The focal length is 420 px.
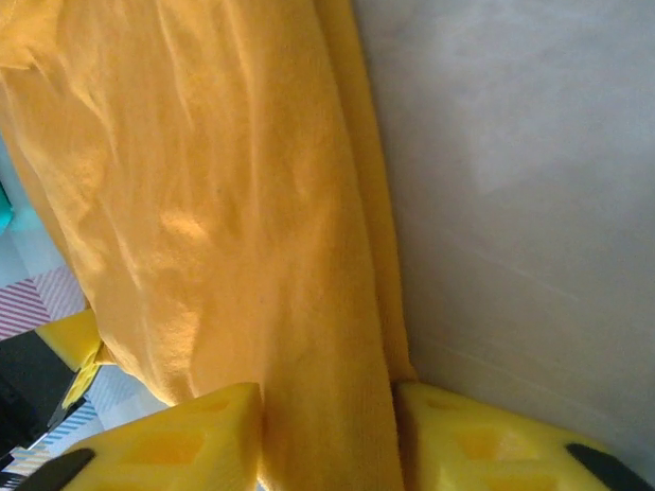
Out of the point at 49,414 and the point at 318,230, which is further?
the point at 49,414

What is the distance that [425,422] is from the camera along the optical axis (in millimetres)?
68

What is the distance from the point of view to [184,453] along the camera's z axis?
0.220ft

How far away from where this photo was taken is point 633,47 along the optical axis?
0.04 m

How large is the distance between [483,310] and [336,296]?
2.5 centimetres

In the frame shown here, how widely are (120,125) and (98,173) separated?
1.31 inches

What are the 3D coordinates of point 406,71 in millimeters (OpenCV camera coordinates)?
(12, -27, 64)

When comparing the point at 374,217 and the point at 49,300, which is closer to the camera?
the point at 374,217

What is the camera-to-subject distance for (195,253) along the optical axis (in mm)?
118

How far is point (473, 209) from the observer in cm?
6.5

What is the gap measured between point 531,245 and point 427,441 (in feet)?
0.11

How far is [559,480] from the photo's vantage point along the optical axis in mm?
55

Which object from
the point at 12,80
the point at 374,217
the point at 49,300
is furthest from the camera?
the point at 49,300

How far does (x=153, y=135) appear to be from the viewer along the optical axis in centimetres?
11.9

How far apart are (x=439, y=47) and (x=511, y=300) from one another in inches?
1.56

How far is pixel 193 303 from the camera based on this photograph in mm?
126

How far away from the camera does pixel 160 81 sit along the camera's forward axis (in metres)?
0.11

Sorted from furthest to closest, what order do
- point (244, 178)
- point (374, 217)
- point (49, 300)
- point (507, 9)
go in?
point (49, 300) → point (244, 178) → point (374, 217) → point (507, 9)

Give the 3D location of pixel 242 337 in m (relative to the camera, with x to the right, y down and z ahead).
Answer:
(-0.023, 0.024, 0.110)

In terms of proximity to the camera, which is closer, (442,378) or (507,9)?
(507,9)

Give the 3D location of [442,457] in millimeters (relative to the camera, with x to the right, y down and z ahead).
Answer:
(17, 31, 61)

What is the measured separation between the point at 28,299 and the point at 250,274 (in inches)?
27.78

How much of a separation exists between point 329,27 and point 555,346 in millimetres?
60
